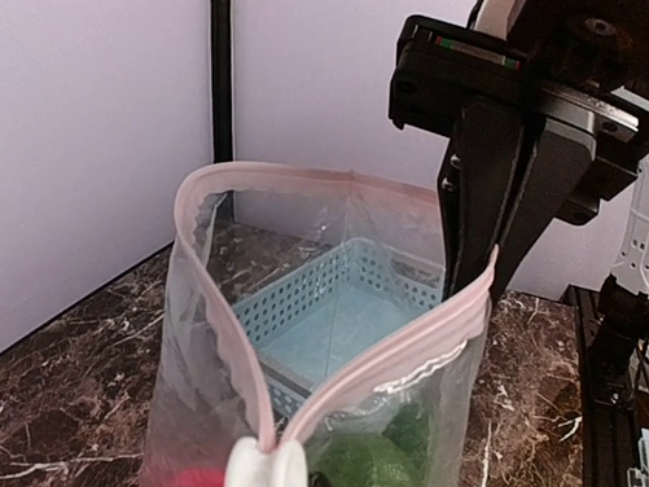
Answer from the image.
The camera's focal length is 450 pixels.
Comparing the point at (x=45, y=297) with the point at (x=613, y=38), the nearer to the camera is the point at (x=613, y=38).
The range from the camera to the point at (x=153, y=279) is 67.6 cm.
The distance between the lens and the point at (x=105, y=185) is 64.6 cm.
The vector from the point at (x=540, y=226) to the point at (x=105, y=185) has a length of 66.9 cm.
The point at (x=647, y=402) has a depth from the camera of 46.5 cm.
The direct distance between the point at (x=613, y=38) and the point at (x=505, y=92) works out to 5.7 cm.
